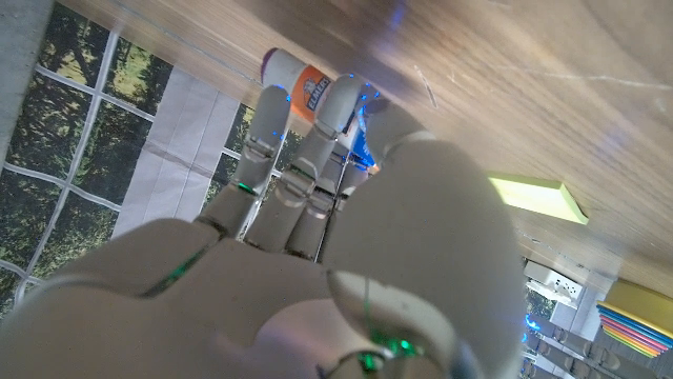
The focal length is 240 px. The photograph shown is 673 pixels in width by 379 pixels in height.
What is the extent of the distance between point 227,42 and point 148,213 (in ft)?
1.561

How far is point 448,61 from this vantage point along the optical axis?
0.107 meters

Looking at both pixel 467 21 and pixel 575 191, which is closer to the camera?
pixel 467 21

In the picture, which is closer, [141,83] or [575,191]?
[575,191]

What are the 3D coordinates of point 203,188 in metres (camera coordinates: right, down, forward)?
(-0.312, -0.019, 0.536)

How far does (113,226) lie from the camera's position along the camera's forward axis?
0.515 m

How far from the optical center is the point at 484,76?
104 mm

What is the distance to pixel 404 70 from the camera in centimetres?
12.9

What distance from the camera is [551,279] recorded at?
67.7 centimetres

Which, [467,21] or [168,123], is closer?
[467,21]

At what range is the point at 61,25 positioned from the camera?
0.451m

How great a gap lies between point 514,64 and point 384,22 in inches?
2.16

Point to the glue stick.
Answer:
(300, 81)

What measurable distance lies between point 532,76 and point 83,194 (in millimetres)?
746

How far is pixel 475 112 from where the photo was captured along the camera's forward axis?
132 mm

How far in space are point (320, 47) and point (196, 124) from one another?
1.593 ft

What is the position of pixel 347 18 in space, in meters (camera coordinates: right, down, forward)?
(0.003, -0.078, 0.111)

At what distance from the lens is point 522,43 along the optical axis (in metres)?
0.081
